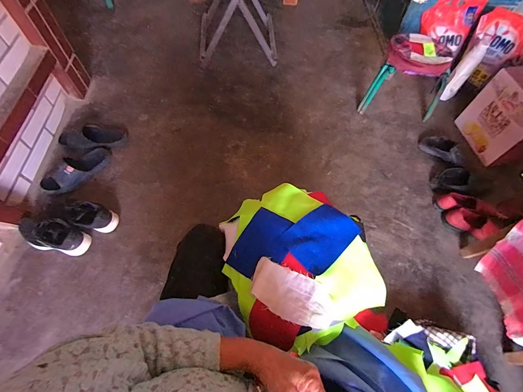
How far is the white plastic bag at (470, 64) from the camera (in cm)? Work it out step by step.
Opposite edges: (493, 30), (441, 100)
Real size parallel to the image plane ≈ 42.6 cm
Size in pixels = √((493 − 441)² + (100 − 30)²) = 87 px
Focal length ≈ 280 px
Depth = focal length × real size / size in pixels = 280 × 42.6 / 87 = 137.1 cm
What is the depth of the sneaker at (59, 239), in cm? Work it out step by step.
Opposite edges: (18, 228), (91, 243)
Real size parallel to the image plane ≈ 26.6 cm
Size in pixels = √((91 − 18)² + (243 − 228)²) = 75 px
Depth = focal length × real size / size in pixels = 280 × 26.6 / 75 = 99.3 cm
